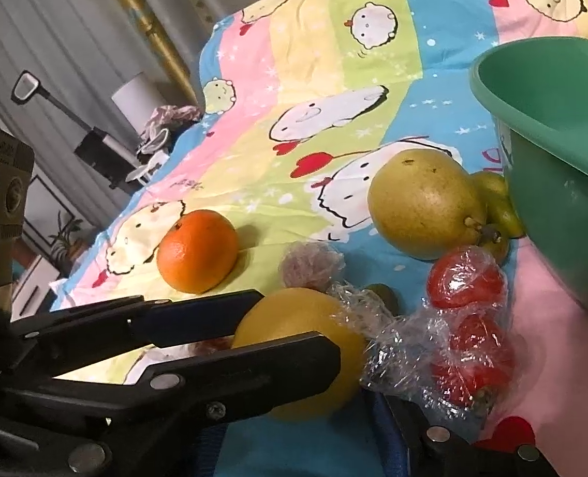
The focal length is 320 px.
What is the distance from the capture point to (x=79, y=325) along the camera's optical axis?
10.4 cm

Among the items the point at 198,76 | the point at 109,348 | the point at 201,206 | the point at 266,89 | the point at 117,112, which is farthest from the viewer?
the point at 117,112

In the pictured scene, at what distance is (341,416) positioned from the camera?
4.45 inches

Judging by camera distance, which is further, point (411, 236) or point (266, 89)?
point (266, 89)

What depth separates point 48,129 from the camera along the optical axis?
148.1 cm

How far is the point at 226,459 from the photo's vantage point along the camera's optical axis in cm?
11.6

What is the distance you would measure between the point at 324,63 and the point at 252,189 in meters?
0.298

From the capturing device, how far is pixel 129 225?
41.1 centimetres

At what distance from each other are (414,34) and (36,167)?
100.05 inches

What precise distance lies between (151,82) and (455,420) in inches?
51.44

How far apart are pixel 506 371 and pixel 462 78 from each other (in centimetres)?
37.2

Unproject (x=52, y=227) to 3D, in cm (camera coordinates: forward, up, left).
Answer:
(189.6, 16.9, 180.0)

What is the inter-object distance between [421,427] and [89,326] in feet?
0.412

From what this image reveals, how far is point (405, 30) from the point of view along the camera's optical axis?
374 millimetres

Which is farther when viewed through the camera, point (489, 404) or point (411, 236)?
point (411, 236)

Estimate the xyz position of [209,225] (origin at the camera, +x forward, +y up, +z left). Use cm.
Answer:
(21.9, 1.0, 5.9)

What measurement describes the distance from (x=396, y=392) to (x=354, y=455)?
0.117ft

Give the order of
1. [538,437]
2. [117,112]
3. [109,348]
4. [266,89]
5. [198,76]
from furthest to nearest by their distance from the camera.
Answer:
[117,112] → [198,76] → [266,89] → [109,348] → [538,437]

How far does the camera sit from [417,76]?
39.9cm

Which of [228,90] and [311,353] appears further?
[228,90]

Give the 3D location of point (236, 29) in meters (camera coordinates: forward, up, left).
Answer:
(0.530, 0.421, 0.112)

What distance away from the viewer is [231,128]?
20.82 inches

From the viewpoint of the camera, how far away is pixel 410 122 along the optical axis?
0.278 metres
